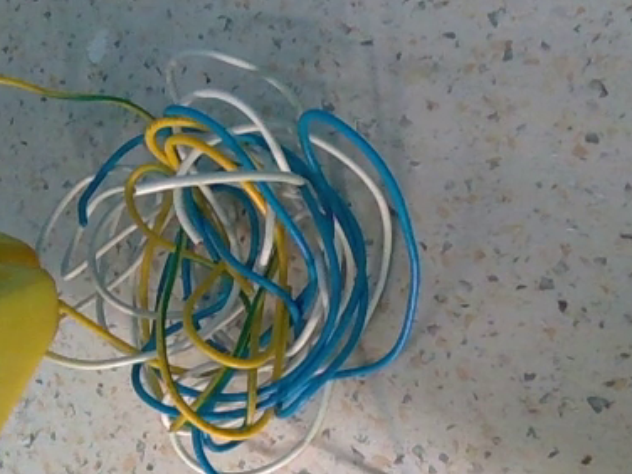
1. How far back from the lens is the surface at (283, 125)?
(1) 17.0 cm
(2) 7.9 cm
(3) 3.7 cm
(1)
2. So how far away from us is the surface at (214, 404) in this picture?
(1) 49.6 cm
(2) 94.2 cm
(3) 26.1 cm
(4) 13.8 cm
(4)
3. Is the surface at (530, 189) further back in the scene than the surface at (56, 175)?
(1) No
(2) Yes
(1)
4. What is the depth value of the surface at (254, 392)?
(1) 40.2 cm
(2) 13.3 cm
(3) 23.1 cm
(2)
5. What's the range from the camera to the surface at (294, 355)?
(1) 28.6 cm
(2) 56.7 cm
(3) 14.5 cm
(3)
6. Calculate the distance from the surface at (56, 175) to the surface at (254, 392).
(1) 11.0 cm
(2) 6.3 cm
(1)
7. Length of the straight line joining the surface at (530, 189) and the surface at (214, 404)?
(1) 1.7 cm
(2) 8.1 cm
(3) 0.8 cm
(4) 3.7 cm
(2)
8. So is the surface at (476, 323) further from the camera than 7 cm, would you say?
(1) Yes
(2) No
(1)
